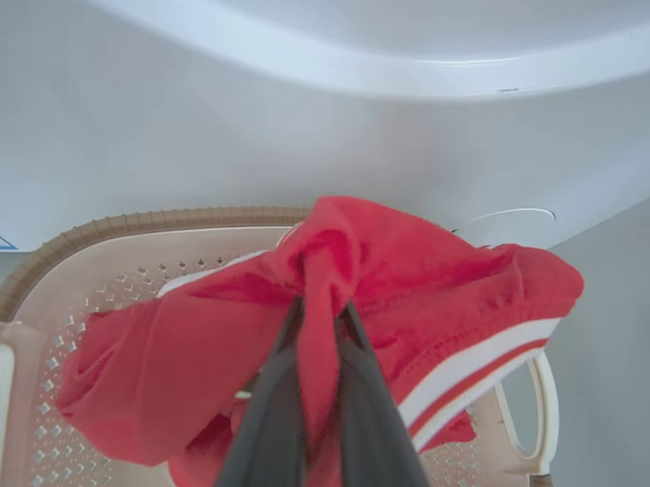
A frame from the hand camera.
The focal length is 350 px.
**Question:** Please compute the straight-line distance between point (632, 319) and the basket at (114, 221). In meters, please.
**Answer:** approx. 0.539 meters

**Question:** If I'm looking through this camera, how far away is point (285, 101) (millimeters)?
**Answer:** approx. 152 millimeters

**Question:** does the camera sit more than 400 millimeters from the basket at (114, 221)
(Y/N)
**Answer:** N

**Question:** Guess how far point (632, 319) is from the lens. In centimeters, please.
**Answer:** approx. 39.9 centimeters

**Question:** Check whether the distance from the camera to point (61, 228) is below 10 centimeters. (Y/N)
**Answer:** N

